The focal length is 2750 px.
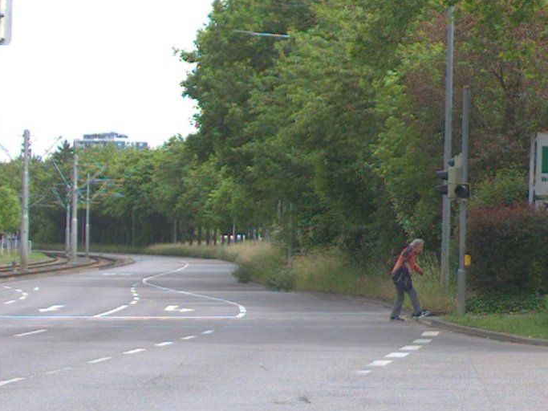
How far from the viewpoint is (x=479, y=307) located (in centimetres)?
4876

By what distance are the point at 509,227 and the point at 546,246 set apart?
0.85m

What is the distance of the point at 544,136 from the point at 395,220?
16.1 meters

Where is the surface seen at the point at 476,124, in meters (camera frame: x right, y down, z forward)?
(4.35, -1.72, 58.79)

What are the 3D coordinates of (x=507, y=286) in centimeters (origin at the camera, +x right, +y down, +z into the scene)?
(454, 158, 5332)

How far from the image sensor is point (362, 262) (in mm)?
76476

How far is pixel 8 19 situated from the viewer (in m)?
53.4

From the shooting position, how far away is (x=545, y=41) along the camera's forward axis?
190ft

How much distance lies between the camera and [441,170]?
2320 inches

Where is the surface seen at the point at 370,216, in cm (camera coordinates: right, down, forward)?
(279, 30, 7946)

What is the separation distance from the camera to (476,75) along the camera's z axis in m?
57.6

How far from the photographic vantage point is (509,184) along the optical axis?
55710 millimetres

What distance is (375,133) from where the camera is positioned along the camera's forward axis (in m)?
70.0

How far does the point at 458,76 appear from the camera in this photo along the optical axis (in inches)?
2462
